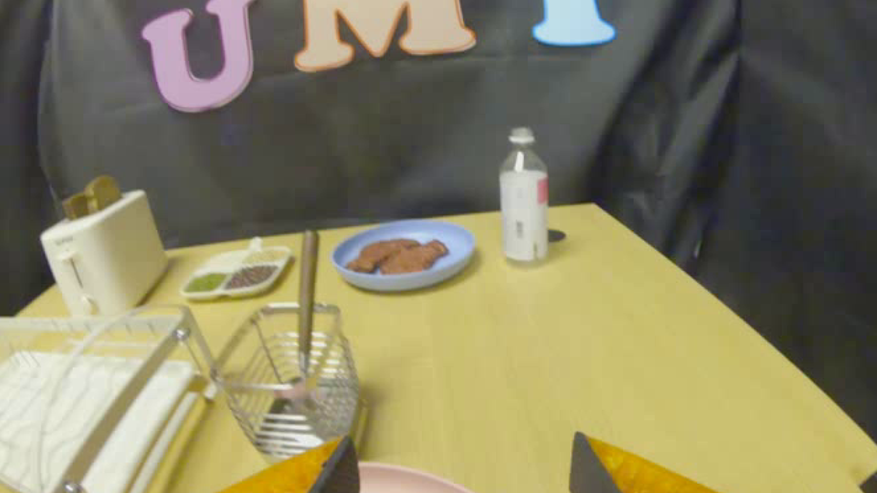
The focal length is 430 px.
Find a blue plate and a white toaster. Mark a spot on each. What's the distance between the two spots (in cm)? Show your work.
Blue plate: at (419, 230), depth ≈ 67.8 cm
White toaster: at (102, 246), depth ≈ 45.1 cm
Gap in the image plane ≈ 45.0 cm
Depth gap = 67.8 - 45.1 = 22.7 cm
Straight-line distance = √(gap in the image plane² + depth gap²) = √(45.0² + 22.7²) = 50.4 cm
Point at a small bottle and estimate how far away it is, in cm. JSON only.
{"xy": [520, 171], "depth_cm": 52.6}
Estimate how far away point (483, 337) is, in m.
0.451
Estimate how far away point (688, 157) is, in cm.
82.8
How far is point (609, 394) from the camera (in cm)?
35.8
